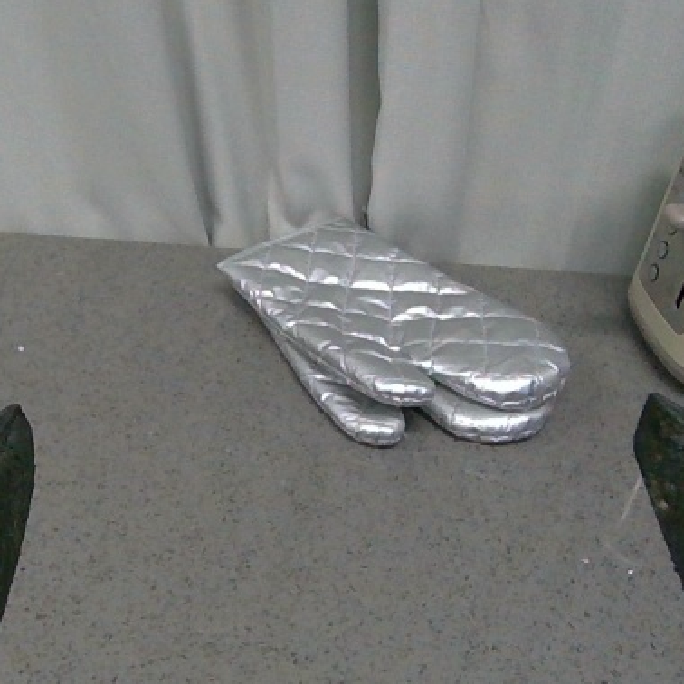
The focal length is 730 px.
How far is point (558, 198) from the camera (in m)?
0.65
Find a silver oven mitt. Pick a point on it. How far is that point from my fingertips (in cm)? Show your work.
Where the fingertips would meet: pixel (331, 420), depth ≈ 10.2 cm
Silver oven mitt: pixel (364, 310), depth ≈ 56.9 cm
Ahead = object depth − fingertip depth = 56.9 − 10.2 = 46.7 cm
Right of the fingertips ≈ 7.3 cm
Down from the fingertips ≈ -0.2 cm
Total distance = √(ahead² + right² + down²) = √(46.7² + 7.3² + (-0.2)²) = 47.3 cm
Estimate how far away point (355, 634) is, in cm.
37.6
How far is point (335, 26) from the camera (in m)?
0.58
